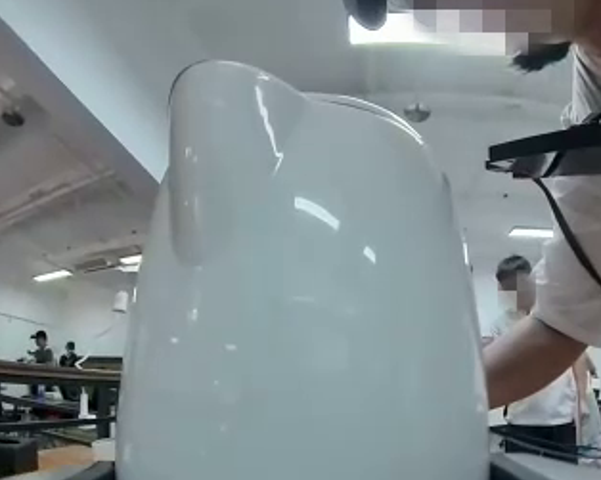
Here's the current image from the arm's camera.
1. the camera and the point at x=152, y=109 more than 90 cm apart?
Yes
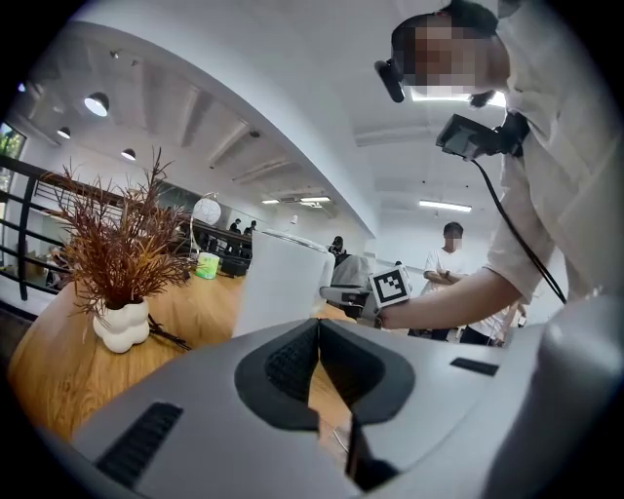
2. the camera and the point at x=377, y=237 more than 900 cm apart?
No
